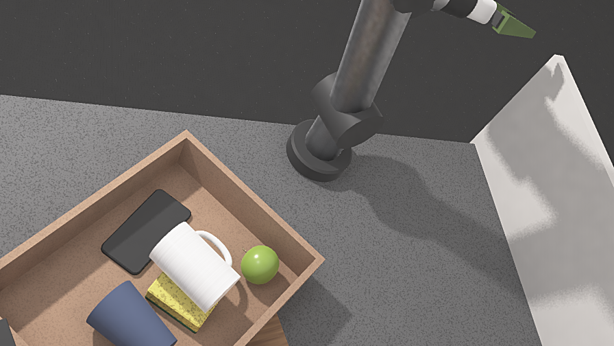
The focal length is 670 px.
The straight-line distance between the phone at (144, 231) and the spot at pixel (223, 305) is 16.2 centimetres.
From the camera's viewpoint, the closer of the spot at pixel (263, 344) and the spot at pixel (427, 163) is the spot at pixel (263, 344).
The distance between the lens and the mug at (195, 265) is 92.0 centimetres.
